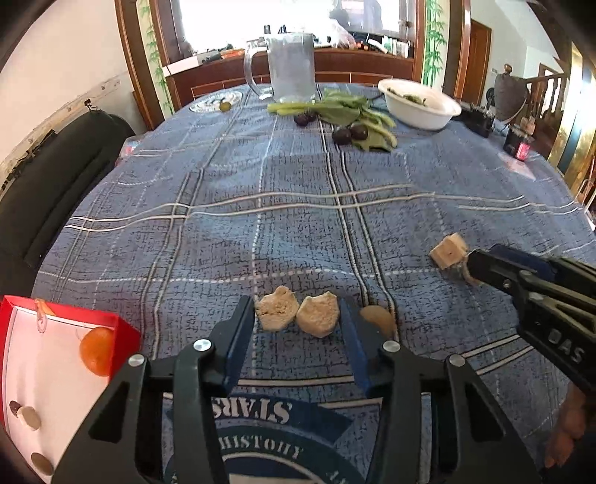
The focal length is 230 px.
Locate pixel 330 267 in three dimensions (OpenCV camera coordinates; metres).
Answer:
(0.023, 0.014, 0.148)

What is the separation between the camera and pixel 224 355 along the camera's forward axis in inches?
2.84

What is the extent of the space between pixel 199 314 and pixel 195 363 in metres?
0.072

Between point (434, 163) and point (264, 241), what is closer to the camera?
point (264, 241)

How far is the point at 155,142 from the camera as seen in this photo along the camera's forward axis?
31.4 cm

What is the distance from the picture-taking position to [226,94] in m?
0.441

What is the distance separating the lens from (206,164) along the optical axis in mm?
244

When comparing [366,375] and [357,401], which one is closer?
[366,375]

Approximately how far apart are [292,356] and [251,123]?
331mm

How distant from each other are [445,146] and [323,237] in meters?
0.248

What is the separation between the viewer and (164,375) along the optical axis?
0.203ft

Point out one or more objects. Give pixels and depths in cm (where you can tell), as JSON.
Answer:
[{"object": "orange fruit", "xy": [97, 350]}, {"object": "red box", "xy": [123, 327], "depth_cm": 10.6}, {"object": "tablecloth", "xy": [298, 185], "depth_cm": 20.5}]

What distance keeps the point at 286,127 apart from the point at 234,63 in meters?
0.812

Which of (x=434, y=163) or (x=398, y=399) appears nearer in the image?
(x=398, y=399)

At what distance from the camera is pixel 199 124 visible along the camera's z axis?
1.113ft

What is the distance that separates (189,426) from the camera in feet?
0.131

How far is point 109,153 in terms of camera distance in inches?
28.50

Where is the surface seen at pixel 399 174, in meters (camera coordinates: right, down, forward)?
(0.106, -0.072, 0.208)
